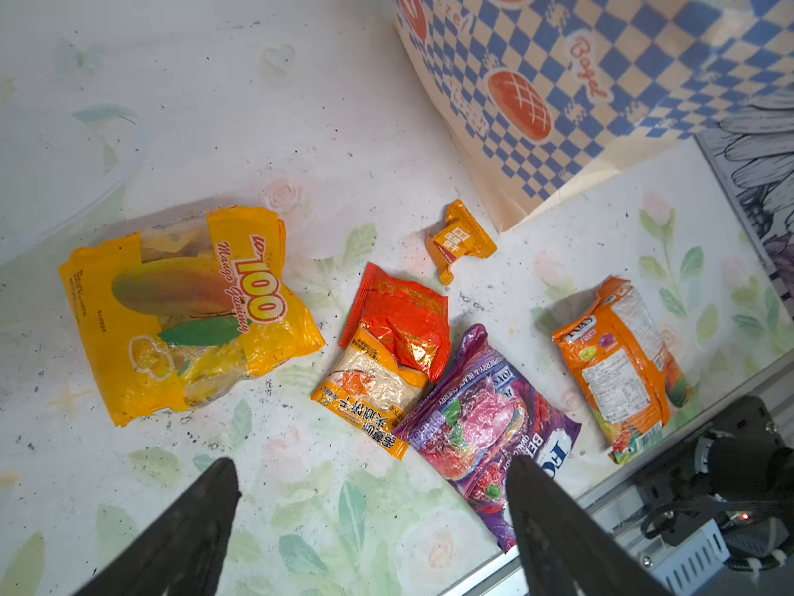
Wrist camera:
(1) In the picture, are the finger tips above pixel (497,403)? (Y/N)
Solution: N.
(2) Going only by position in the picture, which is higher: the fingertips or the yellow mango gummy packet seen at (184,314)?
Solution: The yellow mango gummy packet seen at (184,314).
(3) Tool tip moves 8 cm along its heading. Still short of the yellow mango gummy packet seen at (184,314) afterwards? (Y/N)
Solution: Y.
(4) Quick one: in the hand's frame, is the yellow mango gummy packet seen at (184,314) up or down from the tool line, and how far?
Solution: Down: 3.9 cm.
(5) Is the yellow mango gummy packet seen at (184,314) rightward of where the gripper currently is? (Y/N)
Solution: N.
